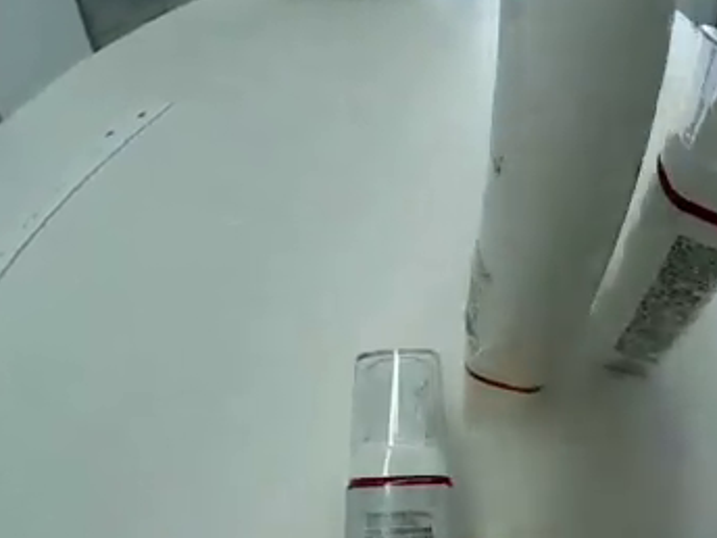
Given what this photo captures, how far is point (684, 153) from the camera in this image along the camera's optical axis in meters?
0.080

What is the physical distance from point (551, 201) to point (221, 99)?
0.359 meters

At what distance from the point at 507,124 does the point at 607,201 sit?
0.021 m

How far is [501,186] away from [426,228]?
0.441ft

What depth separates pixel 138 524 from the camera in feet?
0.413

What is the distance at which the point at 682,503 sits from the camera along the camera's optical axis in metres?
0.104

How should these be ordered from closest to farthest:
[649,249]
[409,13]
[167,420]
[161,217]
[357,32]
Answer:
1. [649,249]
2. [167,420]
3. [161,217]
4. [357,32]
5. [409,13]

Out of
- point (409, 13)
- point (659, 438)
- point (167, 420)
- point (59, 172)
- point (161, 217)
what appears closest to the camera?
point (659, 438)

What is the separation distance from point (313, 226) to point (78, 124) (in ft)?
1.334

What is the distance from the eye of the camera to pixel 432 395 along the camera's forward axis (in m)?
0.121

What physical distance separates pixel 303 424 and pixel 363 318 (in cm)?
4.9

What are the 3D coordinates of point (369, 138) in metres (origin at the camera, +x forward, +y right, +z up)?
(0.270, 0.006, 0.083)

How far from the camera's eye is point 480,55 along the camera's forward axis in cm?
37.0

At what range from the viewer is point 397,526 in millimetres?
91

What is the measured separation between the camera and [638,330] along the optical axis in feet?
0.383

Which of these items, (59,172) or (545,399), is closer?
(545,399)

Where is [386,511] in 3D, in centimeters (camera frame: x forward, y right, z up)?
(9.4, 0.6, -5.8)

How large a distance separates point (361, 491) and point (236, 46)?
532mm

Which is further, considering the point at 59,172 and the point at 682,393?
the point at 59,172

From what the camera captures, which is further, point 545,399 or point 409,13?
point 409,13

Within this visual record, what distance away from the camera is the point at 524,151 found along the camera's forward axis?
0.064 meters

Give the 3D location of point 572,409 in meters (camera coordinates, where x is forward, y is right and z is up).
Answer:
(0.136, 0.075, -0.047)

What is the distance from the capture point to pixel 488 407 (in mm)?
141
